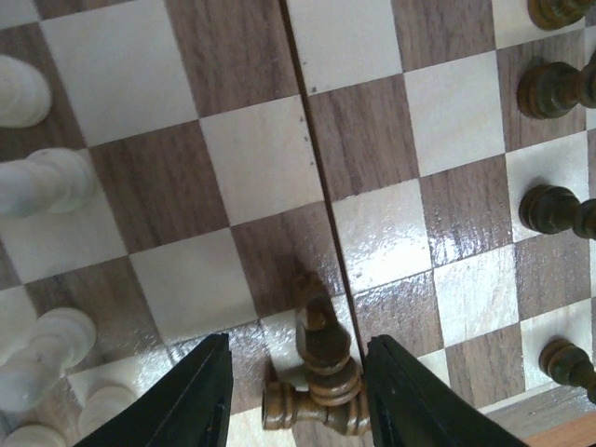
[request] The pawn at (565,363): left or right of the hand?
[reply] right
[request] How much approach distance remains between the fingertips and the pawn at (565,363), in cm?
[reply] 2.4 cm
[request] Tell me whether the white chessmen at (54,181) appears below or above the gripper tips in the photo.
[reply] above
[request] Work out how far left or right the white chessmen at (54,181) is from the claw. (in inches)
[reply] left 2.2 in
